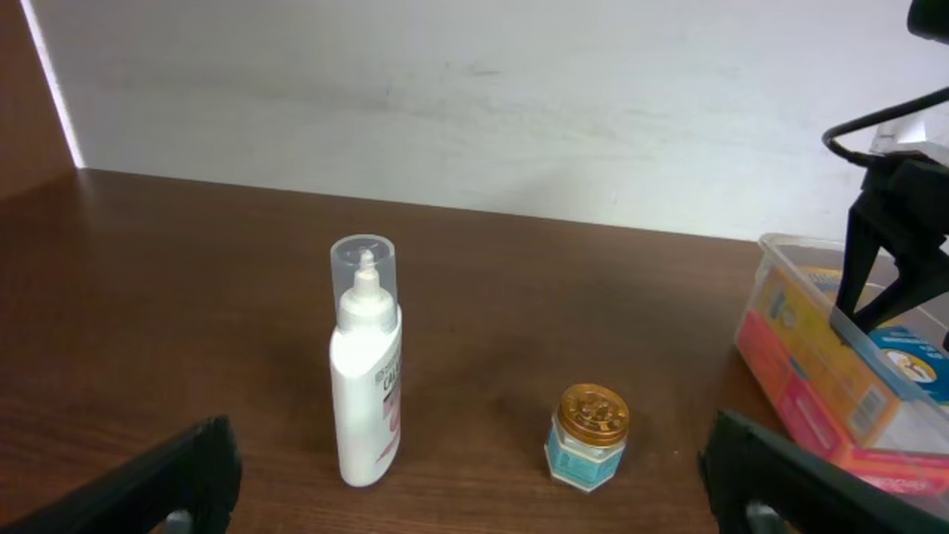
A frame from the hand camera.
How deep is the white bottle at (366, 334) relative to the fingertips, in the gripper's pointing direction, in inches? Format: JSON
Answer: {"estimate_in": 4.7}
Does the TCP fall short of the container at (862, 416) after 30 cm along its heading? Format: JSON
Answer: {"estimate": false}
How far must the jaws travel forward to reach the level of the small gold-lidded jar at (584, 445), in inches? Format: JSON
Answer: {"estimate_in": 4.8}
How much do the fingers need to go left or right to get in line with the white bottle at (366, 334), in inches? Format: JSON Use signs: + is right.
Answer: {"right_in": -2.0}
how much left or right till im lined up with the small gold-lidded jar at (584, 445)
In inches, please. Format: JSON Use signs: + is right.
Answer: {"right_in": 2.3}
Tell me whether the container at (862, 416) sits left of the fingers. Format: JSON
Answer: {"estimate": false}
